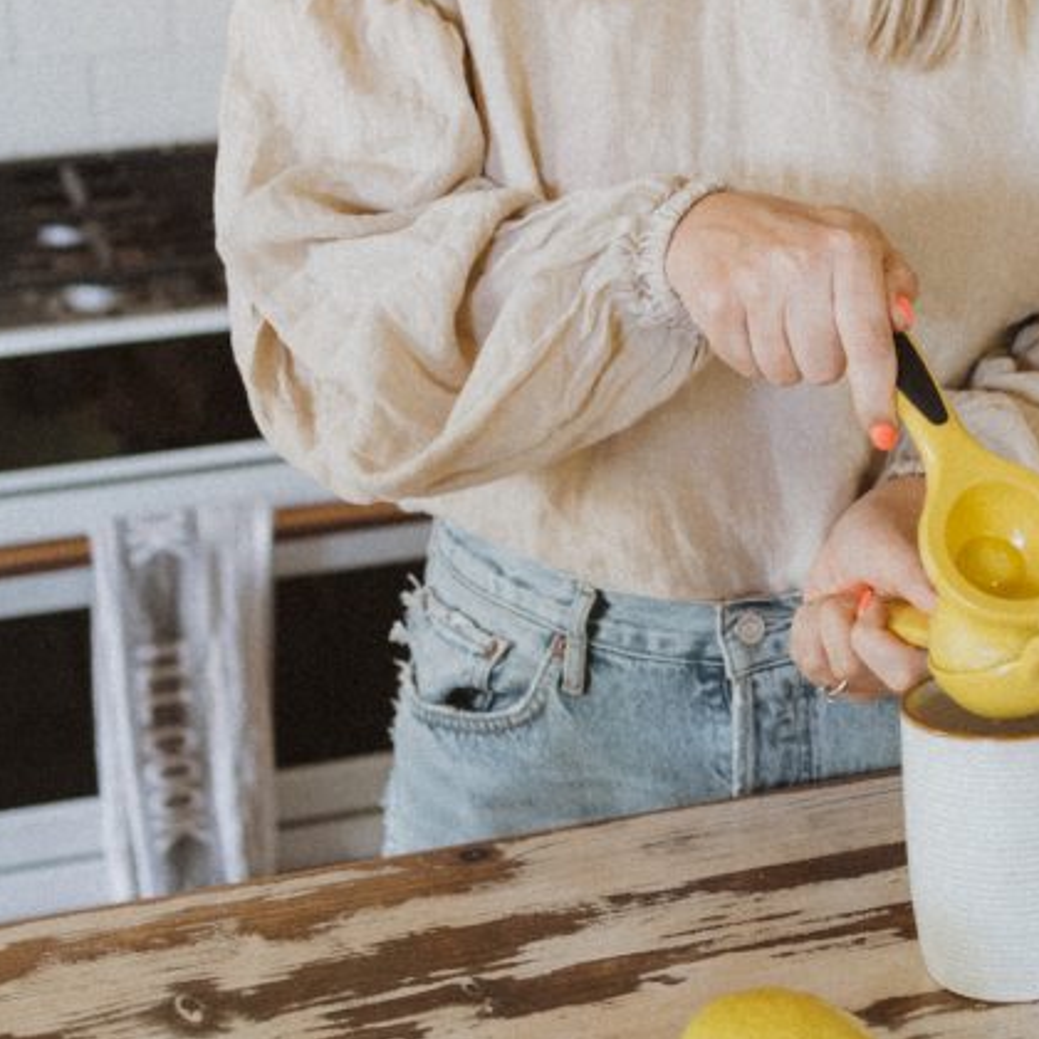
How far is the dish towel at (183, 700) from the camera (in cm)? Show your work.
Edge pixels: (181, 509), (186, 892)
True size ≈ 32.0 cm
Size in pixels = √((186 − 181)² + (892 − 509)²) = 383 px
Focal length ≈ 2680 px
Distance = focal length × true size ÷ size in pixels = 2680 × 32.0 ÷ 383 = 223.9 cm
